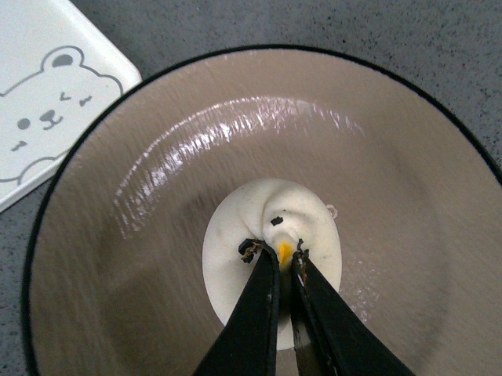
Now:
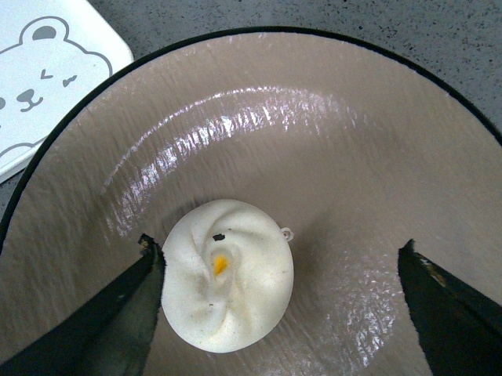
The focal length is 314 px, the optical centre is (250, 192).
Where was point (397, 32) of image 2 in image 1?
[377, 43]
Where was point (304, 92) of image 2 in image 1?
[292, 100]
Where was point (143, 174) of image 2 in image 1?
[154, 176]
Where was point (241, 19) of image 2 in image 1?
[237, 39]
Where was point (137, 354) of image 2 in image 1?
on the gripper
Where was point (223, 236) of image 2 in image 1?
moved
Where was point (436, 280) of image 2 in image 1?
on the gripper
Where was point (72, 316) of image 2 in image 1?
on the gripper
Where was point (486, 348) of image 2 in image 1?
on the gripper
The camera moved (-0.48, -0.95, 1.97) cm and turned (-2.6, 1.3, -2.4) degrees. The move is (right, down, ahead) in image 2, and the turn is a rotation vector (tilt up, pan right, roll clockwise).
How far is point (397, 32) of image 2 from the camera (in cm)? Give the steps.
Match in image 1: (377, 43)
Lens distortion: small
With the camera's turn undone = (377, 43) rotated by (2.6, -1.3, 2.4) degrees = (378, 32)
Shift in x = 378 - 397 = -19 px
Pixels from centre = 378 - 250 = 128 px
Depth = (focal length · move right - pixels from centre · move ahead) / shift = (314 · (-0.48) - 128 · 1.97) / (-19) = (-150.72 - 252.16) / (-19) = -402.88 / (-19) = 21.2 cm
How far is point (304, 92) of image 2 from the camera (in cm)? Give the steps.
Match in image 1: (292, 100)
Lens distortion: small
With the camera's turn undone = (292, 100) rotated by (2.6, -1.3, 2.4) degrees = (289, 86)
Shift in x = 289 - 304 = -15 px
Pixels from centre = 289 - 250 = 39 px
Depth = (focal length · move right - pixels from centre · move ahead) / shift = (314 · (-0.48) - 39 · 1.97) / (-15) = (-150.72 - 76.83) / (-15) = -227.55 / (-15) = 15.2 cm
